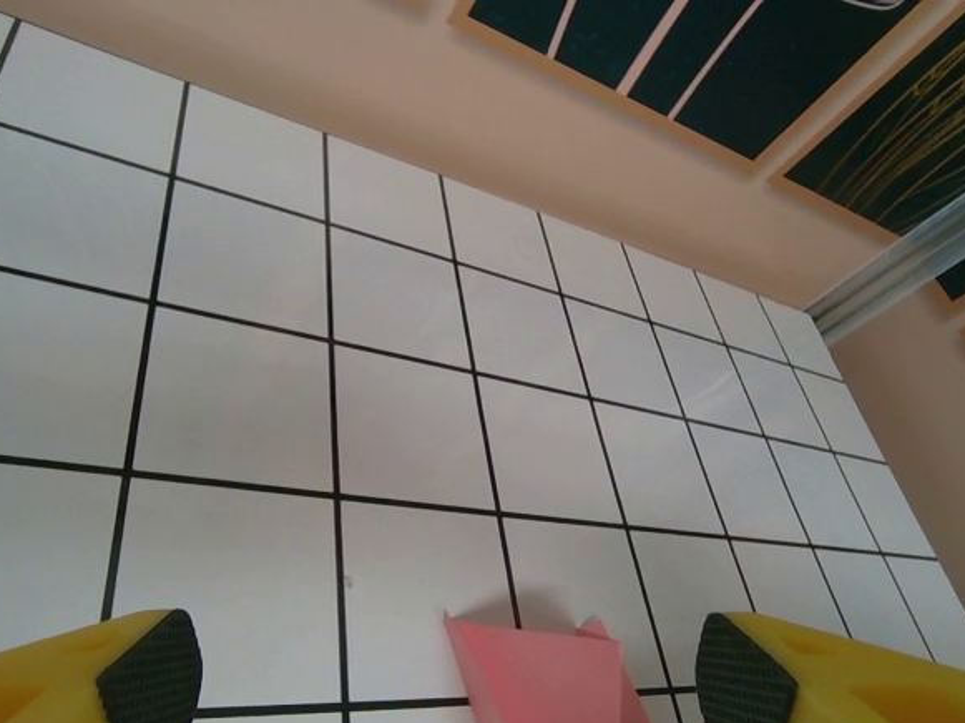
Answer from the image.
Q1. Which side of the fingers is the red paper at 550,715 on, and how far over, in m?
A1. 0.053 meters right.

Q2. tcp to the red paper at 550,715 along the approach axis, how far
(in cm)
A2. 15.1 centimeters.

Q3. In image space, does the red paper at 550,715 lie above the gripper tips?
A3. No.

